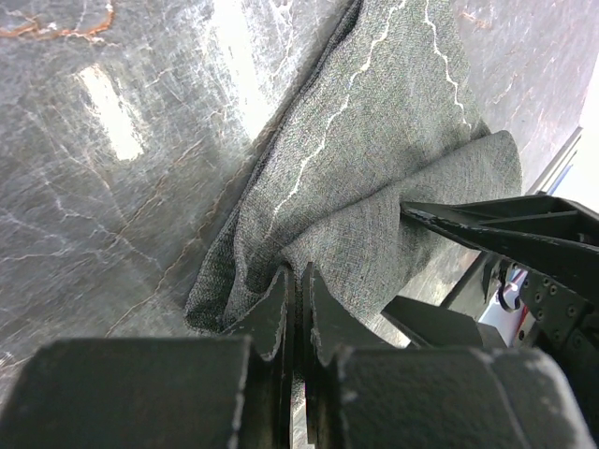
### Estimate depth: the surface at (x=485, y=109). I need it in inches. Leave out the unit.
11.4

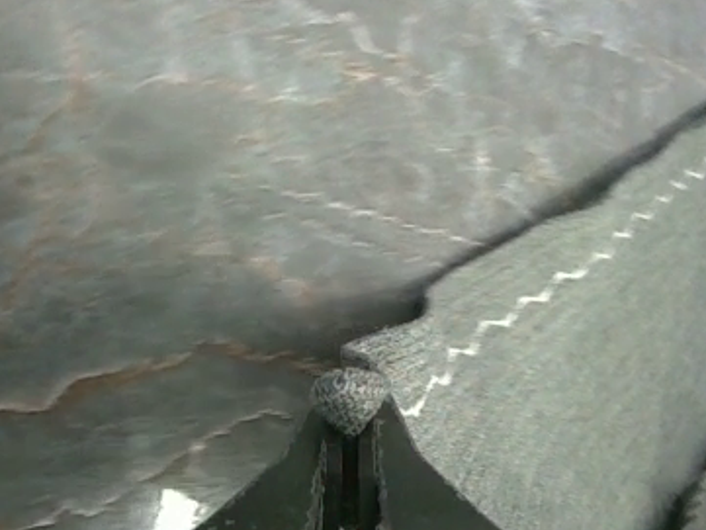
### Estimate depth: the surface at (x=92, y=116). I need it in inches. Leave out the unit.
5.5

